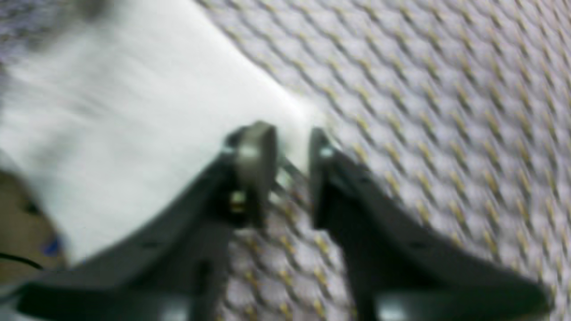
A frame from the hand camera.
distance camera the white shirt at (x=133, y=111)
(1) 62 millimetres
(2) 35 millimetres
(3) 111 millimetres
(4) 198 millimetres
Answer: (4) 198 millimetres
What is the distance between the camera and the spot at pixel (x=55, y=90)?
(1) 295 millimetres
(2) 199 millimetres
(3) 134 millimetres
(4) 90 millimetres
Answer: (2) 199 millimetres
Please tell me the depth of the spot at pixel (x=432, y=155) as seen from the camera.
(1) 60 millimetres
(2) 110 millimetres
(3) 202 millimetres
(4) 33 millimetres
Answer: (3) 202 millimetres
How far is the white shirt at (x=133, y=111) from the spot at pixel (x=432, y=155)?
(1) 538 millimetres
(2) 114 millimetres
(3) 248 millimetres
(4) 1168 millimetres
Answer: (3) 248 millimetres
